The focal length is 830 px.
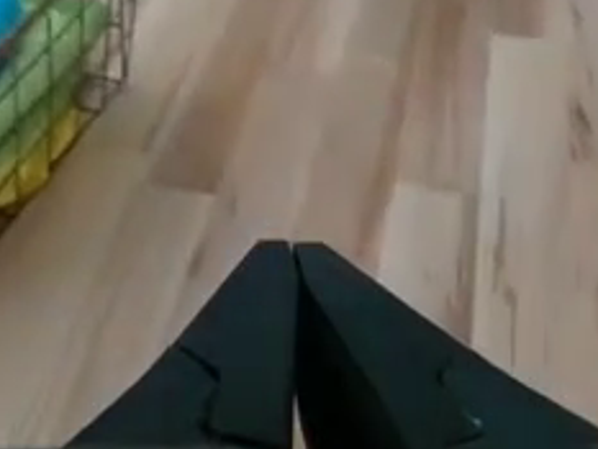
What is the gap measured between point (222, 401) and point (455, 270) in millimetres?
344

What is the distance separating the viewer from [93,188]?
428 mm

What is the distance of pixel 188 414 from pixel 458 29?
1.631 ft

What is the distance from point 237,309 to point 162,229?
0.332 metres

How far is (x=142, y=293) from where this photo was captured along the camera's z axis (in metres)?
0.384

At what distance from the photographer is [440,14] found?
1.769ft

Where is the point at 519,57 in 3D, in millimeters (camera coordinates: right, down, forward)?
(133, -102, 512)

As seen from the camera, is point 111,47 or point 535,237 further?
point 111,47

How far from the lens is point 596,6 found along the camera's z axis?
54.9 cm

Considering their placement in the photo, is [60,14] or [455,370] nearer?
[455,370]

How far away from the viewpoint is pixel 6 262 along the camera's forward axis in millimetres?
393

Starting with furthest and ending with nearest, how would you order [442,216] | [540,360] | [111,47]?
[111,47] → [442,216] → [540,360]

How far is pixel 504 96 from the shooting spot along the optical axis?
0.487 metres

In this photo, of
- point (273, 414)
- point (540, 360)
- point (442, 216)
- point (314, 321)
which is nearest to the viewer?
point (273, 414)

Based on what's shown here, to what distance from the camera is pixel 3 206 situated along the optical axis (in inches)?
16.45

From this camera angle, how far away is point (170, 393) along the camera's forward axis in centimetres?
6.7

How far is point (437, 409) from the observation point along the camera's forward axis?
0.066m

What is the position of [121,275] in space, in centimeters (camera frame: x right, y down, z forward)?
(-8.4, 2.4, 39.0)

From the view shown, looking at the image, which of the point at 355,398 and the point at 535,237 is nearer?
the point at 355,398

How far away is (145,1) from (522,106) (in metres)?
0.251

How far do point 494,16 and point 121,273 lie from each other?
30.0 cm

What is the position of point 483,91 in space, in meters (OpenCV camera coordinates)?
(0.106, -0.078, 0.488)

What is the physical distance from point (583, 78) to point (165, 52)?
251 millimetres
